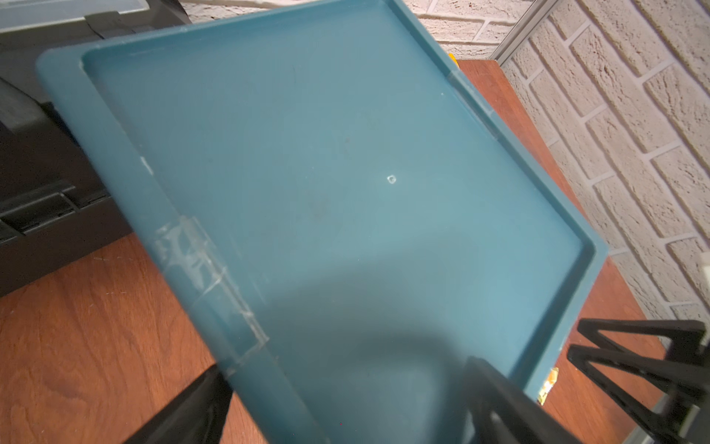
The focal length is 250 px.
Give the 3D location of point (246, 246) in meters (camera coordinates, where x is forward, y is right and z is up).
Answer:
(0.090, -0.038, -0.008)

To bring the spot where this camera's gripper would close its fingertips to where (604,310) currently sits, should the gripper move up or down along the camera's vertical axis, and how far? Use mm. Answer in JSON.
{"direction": "down", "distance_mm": 94}

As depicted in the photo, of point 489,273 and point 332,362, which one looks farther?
point 489,273

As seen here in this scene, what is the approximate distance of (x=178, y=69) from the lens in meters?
0.11

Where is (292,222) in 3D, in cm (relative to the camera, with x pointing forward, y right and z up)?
(9.9, -2.3, 0.0)

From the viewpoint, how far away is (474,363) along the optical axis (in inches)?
3.78

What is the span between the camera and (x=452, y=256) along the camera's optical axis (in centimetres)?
11.5

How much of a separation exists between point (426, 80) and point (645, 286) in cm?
66.3

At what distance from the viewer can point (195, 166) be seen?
0.10 metres

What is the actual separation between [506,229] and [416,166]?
0.189 feet

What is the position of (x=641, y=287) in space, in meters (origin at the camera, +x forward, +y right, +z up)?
(0.494, 0.580, -0.118)

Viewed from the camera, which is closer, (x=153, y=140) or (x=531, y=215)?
(x=153, y=140)

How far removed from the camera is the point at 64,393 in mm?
223

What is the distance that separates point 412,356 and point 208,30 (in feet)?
0.54

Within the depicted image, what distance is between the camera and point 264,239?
0.09 meters

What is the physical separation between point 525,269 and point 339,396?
0.11 meters

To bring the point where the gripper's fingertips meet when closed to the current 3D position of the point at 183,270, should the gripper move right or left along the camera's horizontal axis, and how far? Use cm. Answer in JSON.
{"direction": "left", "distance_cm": 5.1}

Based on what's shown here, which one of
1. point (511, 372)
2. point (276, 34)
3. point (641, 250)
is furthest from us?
point (641, 250)

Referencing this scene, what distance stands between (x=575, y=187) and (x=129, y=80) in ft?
2.46

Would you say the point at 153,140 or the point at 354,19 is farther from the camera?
the point at 354,19

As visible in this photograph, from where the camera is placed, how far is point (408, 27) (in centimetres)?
17.0

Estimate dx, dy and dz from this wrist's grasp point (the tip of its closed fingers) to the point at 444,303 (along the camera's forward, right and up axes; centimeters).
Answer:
(1.0, 3.9, 1.9)

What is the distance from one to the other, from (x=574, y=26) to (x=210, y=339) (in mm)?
762

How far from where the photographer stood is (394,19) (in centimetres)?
17.1

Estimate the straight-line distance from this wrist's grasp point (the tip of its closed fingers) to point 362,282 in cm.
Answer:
2.9

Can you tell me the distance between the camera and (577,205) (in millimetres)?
522

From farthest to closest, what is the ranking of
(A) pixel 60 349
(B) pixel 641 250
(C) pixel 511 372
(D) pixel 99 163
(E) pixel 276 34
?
1. (B) pixel 641 250
2. (A) pixel 60 349
3. (E) pixel 276 34
4. (C) pixel 511 372
5. (D) pixel 99 163
